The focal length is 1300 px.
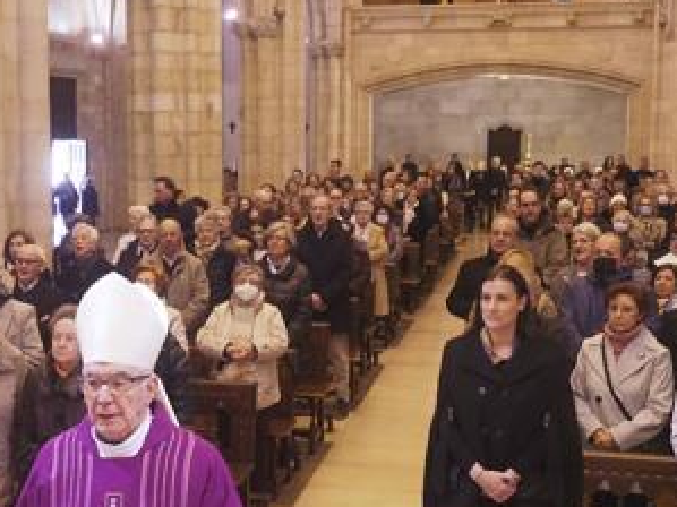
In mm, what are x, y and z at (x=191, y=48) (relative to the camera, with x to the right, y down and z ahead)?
(-1895, -2631, 16806)

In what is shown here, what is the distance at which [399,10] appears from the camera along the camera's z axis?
30.6 metres

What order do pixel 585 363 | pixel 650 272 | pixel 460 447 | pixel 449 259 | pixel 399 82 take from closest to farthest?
1. pixel 460 447
2. pixel 585 363
3. pixel 650 272
4. pixel 449 259
5. pixel 399 82

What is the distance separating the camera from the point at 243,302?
7.89 meters

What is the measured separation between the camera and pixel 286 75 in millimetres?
22876

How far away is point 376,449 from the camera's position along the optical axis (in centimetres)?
905

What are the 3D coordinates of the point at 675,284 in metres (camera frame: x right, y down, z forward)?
(1.96, 0.18, 7.68)

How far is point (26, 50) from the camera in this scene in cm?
992

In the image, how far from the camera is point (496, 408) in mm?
4818

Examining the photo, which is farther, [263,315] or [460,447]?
[263,315]

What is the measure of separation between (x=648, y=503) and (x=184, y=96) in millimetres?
11666

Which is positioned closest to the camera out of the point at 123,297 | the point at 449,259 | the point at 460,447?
the point at 123,297

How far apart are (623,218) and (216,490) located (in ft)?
27.3

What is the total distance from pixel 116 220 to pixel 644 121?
40.0 feet

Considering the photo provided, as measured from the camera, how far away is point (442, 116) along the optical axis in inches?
1382

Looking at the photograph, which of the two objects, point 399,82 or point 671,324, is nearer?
point 671,324

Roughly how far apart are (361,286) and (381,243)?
1482 mm

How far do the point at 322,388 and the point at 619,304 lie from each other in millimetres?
3425

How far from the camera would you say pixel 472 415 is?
191 inches

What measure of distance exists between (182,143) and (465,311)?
9.80m

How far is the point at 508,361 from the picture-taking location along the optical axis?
4.83m

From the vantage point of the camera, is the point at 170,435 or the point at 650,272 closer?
the point at 170,435

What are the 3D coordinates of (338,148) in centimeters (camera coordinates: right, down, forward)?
(-1, -242, 3016)
